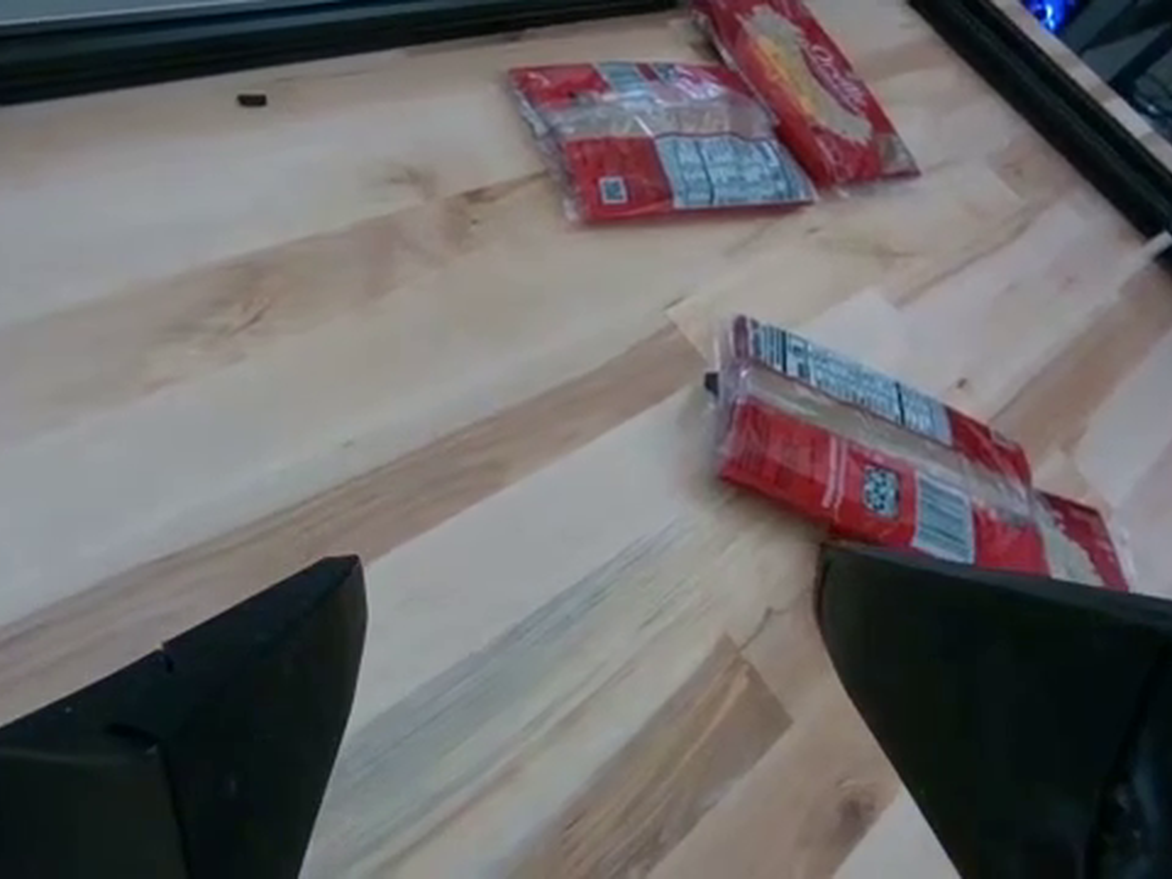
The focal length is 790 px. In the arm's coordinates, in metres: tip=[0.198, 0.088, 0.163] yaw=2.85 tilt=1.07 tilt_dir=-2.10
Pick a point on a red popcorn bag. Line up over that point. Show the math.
Red popcorn bag: at (658, 145)
Spot straight below the gripper: (341, 828)
Gap right in the image ~ 0.105 m
Gap up in the image ~ 0.315 m
Image right, in the arm's axes = (cos(yaw), sin(yaw)) = (cos(2.85), sin(2.85)) = (-0.958, 0.287)
Image up, in the arm's axes = (-sin(yaw), cos(yaw)) = (-0.287, -0.958)
Move = gap right * image right + gap up * image up = 0.105 * (-0.958, 0.287) + 0.315 * (-0.287, -0.958) = (-0.191, -0.272) m
Goal = tip + move = (0.198, 0.088) + (-0.191, -0.272) = (0.007, -0.184) m
Length of the move = sqrt((-0.191)**2 + (-0.272)**2) = 0.332 m
Already lined up (within 0.02 m)? 0.332 >= 0.02, so no
